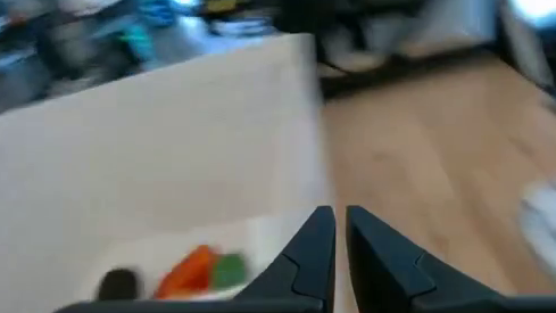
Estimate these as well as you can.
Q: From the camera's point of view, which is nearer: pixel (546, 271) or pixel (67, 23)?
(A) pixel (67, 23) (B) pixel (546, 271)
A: (B) pixel (546, 271)
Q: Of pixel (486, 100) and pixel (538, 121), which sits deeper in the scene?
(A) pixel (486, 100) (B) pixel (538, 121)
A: (A) pixel (486, 100)
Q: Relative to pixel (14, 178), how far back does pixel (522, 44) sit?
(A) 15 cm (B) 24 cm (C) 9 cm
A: (A) 15 cm
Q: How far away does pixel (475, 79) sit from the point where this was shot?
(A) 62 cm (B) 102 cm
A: (A) 62 cm
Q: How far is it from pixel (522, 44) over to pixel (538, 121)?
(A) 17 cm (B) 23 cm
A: (A) 17 cm
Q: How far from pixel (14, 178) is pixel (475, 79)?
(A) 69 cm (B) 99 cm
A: (A) 69 cm
